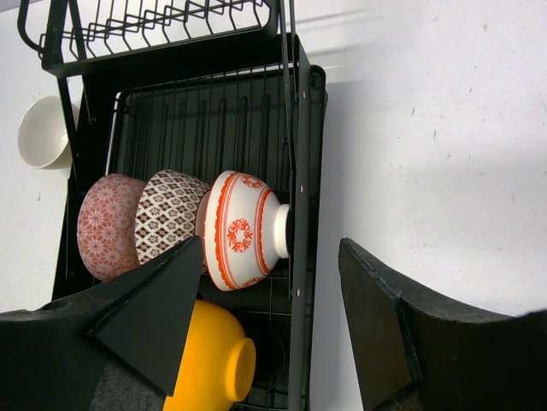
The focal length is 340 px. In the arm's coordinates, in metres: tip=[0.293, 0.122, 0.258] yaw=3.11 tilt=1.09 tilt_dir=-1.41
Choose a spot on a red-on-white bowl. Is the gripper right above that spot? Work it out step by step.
Red-on-white bowl: pixel (245, 217)
Where the gripper would land: (353, 257)
Gap right in the picture ≈ -0.065 m
Gap up in the picture ≈ 0.029 m
Picture right, in the arm's axes = (cos(yaw), sin(yaw)) = (cos(3.11), sin(3.11)) = (-1.000, 0.032)
Picture up, in the arm's axes = (-sin(yaw), cos(yaw)) = (-0.032, -1.000)
Move = gap right × picture right + gap up × picture up = -0.065 × (-1.000, 0.032) + 0.029 × (-0.032, -1.000) = (0.064, -0.031) m
New position = tip + move = (0.293, 0.122) + (0.064, -0.031) = (0.357, 0.091) m
Length of the move = √(0.064² + (-0.031)²) = 0.071 m
Lined up (within 0.02 m)? 0.071 ≥ 0.02, so no
